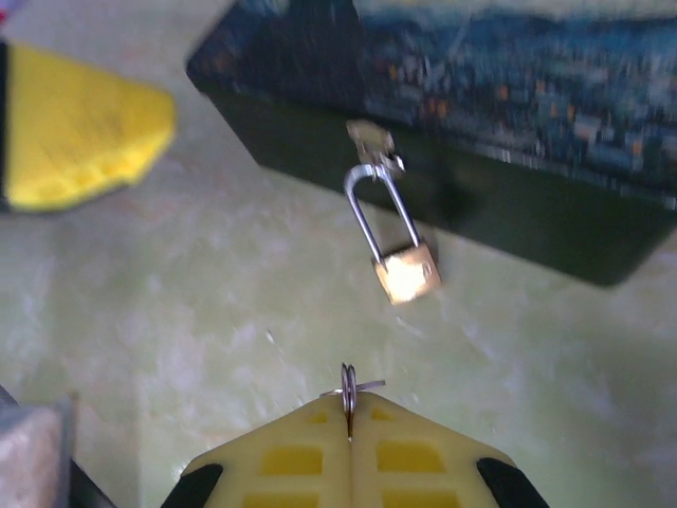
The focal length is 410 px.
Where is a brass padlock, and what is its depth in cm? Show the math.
Position in the image: (407, 272)
Opposite edges: (364, 164), (417, 296)
Apparent size = sqrt((417 - 364)^2 + (296 - 164)^2) = 142 px
Physical size: about 7.4 cm
Depth = focal length * physical size / apparent size = 410 * 7.4 / 142 = 21.4 cm
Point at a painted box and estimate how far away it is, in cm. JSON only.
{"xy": [530, 115], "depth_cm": 15.1}
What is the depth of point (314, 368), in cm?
22.3
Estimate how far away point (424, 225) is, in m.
0.24
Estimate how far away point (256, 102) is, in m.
0.20
